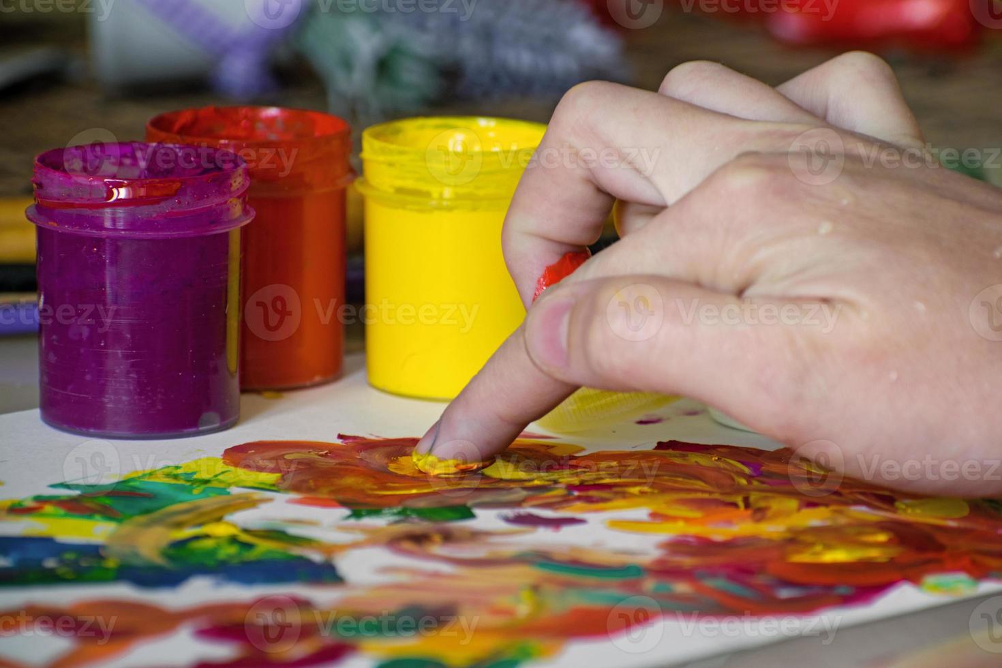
Distance between the red paint jar at [285, 234] and pixel [278, 546] please
Answer: 8.3 centimetres
Please tell me the depth of the red paint jar at [285, 234] as seen from the camera.
Answer: 33.8 centimetres
Which has the larger distance to the camera, pixel [439, 491] or the yellow paint jar at [438, 247]?
Answer: the yellow paint jar at [438, 247]
